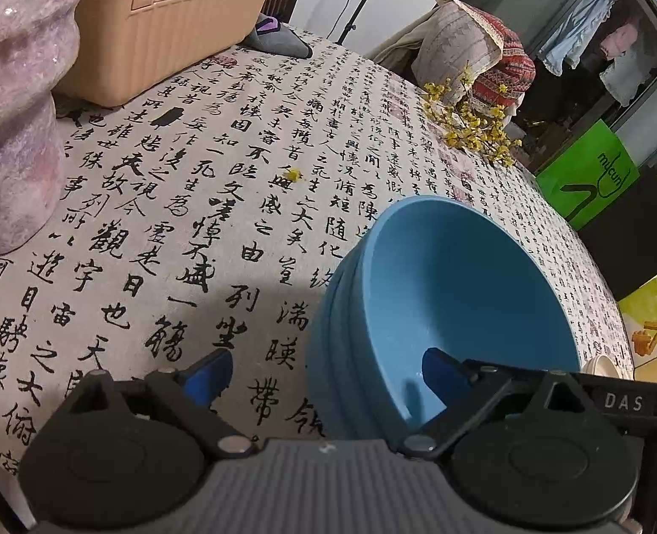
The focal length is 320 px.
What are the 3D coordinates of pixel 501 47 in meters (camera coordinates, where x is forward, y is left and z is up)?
(0.792, -0.602, 0.773)

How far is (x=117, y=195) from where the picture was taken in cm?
19.7

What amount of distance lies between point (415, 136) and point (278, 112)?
23.1 cm

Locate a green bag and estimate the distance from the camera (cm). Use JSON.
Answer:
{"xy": [591, 182], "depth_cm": 58.8}

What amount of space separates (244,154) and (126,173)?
4.30 inches

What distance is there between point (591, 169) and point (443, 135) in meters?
0.446

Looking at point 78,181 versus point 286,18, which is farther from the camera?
point 286,18

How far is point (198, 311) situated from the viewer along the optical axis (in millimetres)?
186

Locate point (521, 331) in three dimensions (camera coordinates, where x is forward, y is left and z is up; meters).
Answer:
(0.166, -0.118, -0.039)

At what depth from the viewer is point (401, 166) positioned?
1.264ft

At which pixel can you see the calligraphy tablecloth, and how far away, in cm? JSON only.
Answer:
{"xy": [183, 212], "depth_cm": 21.5}

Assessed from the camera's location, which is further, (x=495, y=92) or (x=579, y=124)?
(x=579, y=124)

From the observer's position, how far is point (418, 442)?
0.201ft

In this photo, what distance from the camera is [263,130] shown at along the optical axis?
301 millimetres

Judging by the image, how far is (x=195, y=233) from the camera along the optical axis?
0.212 meters

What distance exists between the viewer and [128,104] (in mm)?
243

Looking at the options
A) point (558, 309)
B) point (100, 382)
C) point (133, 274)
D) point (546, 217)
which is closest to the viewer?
point (100, 382)

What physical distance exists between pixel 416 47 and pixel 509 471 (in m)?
1.332

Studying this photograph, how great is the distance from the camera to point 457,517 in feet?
0.127
